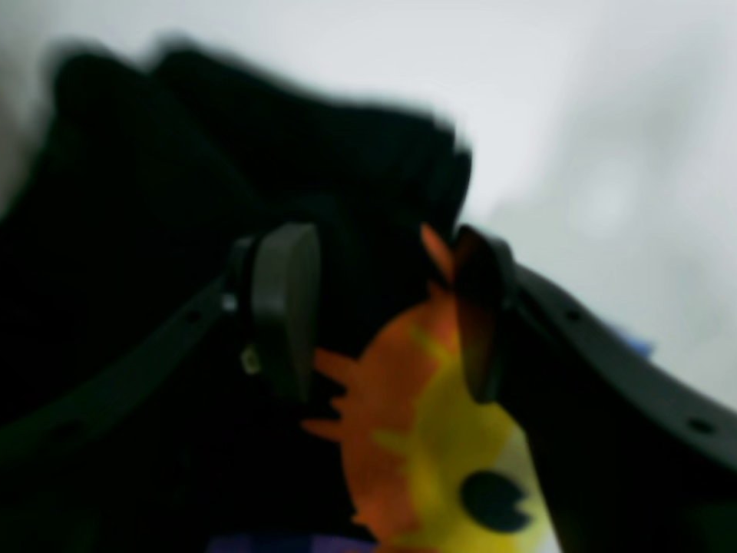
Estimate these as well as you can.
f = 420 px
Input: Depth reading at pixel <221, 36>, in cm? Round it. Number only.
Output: 22
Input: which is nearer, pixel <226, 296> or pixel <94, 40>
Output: pixel <226, 296>
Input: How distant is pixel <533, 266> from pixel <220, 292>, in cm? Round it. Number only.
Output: 12
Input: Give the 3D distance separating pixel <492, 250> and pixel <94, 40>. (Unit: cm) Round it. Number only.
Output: 28
